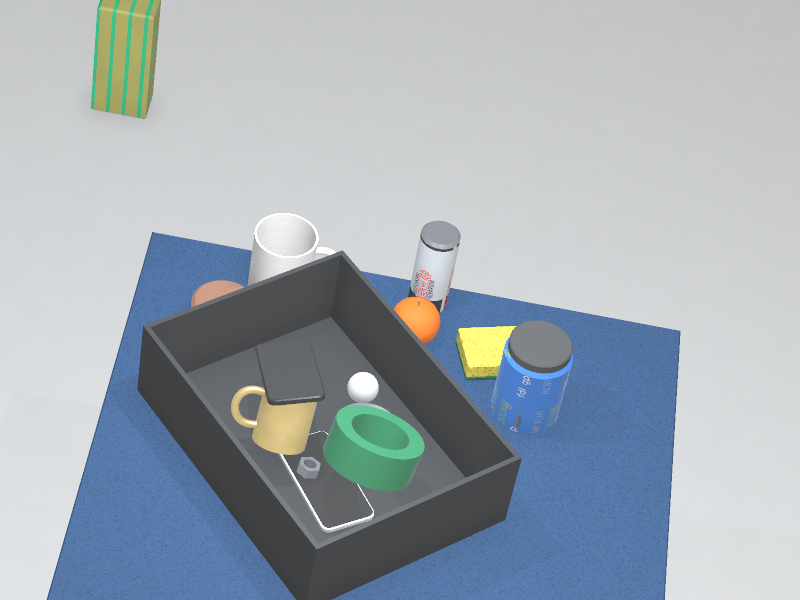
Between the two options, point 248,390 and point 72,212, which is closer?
point 248,390

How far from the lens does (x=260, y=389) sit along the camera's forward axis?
9.929 feet

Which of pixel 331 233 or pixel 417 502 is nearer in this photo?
pixel 417 502

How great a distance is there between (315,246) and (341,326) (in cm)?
11.5

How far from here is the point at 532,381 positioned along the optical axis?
3085 mm

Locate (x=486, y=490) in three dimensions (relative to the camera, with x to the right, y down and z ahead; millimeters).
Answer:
(106, 233, 2974)

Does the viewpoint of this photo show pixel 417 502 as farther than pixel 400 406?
No

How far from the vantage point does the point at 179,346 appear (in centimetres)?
310.1

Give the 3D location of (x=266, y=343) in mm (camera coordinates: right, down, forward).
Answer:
(-170, 55, 3096)

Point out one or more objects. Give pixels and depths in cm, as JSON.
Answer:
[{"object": "phone", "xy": [289, 372], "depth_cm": 302.9}, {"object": "mug", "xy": [276, 423], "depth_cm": 301.9}]

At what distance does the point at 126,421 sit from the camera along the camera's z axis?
3.083 meters

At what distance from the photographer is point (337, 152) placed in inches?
181.93

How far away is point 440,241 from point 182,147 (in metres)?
1.465

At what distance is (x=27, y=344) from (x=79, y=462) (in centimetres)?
27.6

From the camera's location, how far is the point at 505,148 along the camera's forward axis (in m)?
4.695

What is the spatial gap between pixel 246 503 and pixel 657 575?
0.520 m

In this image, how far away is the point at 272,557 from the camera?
2941mm

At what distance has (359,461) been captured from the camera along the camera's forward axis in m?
2.938
